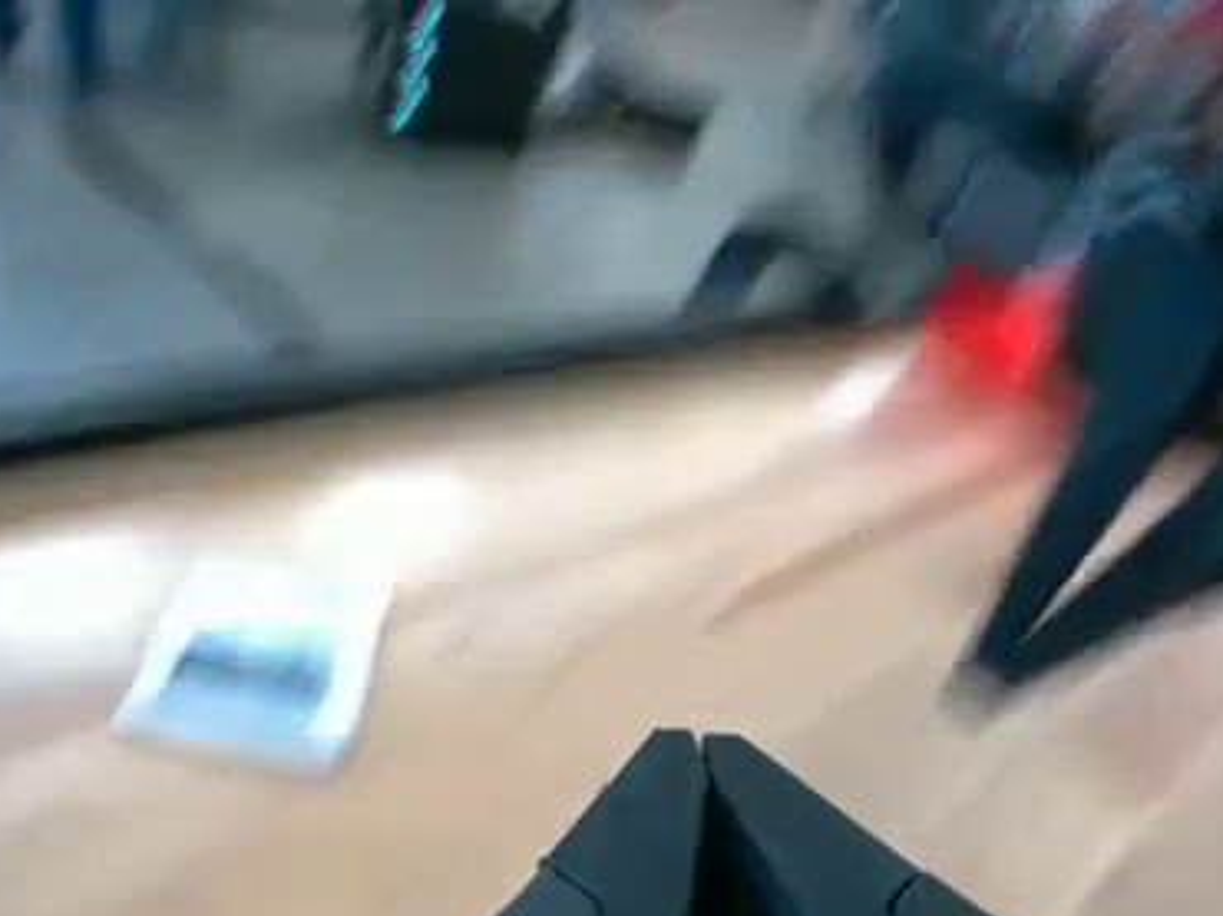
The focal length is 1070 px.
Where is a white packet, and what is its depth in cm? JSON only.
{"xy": [252, 682], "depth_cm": 27.3}
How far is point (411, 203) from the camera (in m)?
3.111
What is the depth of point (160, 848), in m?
0.228
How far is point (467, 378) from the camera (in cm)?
42.4
